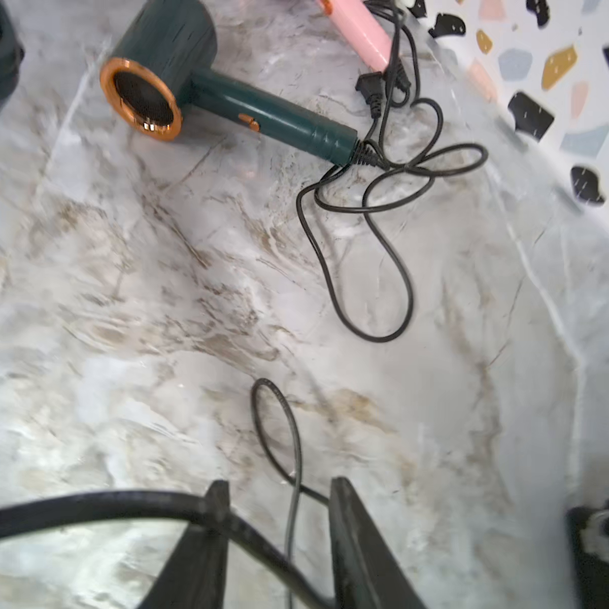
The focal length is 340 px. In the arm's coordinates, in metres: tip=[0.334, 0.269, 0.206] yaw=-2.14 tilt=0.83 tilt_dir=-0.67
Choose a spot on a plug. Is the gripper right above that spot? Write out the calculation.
Plug: pixel (370, 87)
Going straight down, the gripper lands at: (256, 461)
Error right in the image ~ 0.112 m
Error up in the image ~ 0.357 m
Image right, in the arm's axes = (cos(yaw), sin(yaw)) = (cos(-2.14), sin(-2.14)) = (-0.539, -0.842)
Image up, in the arm's axes = (-sin(yaw), cos(yaw)) = (0.842, -0.539)
Move = error right * image right + error up * image up = 0.112 * (-0.539, -0.842) + 0.357 * (0.842, -0.539) = (0.240, -0.287) m
Target = tip + move = (0.334, 0.269) + (0.240, -0.287) = (0.574, -0.018) m
Distance to move = sqrt(0.240**2 + (-0.287)**2) = 0.374 m
Lined up (within 0.02 m)? 0.374 >= 0.02, so no
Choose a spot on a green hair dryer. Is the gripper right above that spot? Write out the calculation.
Green hair dryer: pixel (157, 74)
Going straight down, the gripper lands at: (256, 461)
Error right in the image ~ -0.096 m
Error up in the image ~ 0.279 m
Image right, in the arm's axes = (cos(yaw), sin(yaw)) = (cos(-2.14), sin(-2.14)) = (-0.539, -0.842)
Image up, in the arm's axes = (-sin(yaw), cos(yaw)) = (0.842, -0.539)
Move = error right * image right + error up * image up = -0.096 * (-0.539, -0.842) + 0.279 * (0.842, -0.539) = (0.287, -0.070) m
Target = tip + move = (0.334, 0.269) + (0.287, -0.070) = (0.621, 0.199) m
Distance to move = sqrt(0.287**2 + (-0.070)**2) = 0.295 m
Lined up (within 0.02 m)? 0.295 >= 0.02, so no
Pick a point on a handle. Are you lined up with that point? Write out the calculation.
Handle: pixel (269, 115)
Going straight down, the gripper lands at: (256, 461)
Error right in the image ~ -0.001 m
Error up in the image ~ 0.280 m
Image right, in the arm's axes = (cos(yaw), sin(yaw)) = (cos(-2.14), sin(-2.14)) = (-0.539, -0.842)
Image up, in the arm's axes = (-sin(yaw), cos(yaw)) = (0.842, -0.539)
Move = error right * image right + error up * image up = -0.001 * (-0.539, -0.842) + 0.280 * (0.842, -0.539) = (0.236, -0.150) m
Target = tip + move = (0.334, 0.269) + (0.236, -0.150) = (0.570, 0.119) m
Distance to move = sqrt(0.236**2 + (-0.150)**2) = 0.280 m
Lined up (within 0.02 m)? 0.280 >= 0.02, so no
